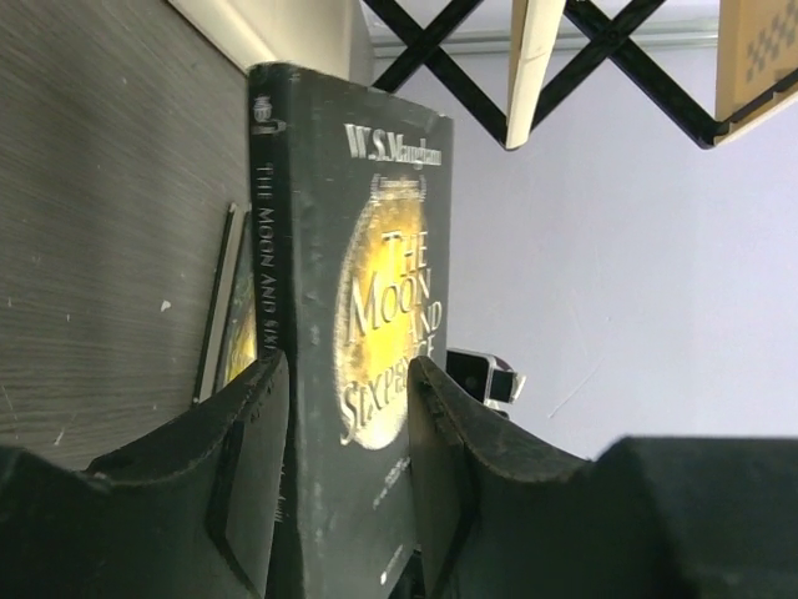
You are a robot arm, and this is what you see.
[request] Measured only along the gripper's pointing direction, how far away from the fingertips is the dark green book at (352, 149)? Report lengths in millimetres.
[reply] 67
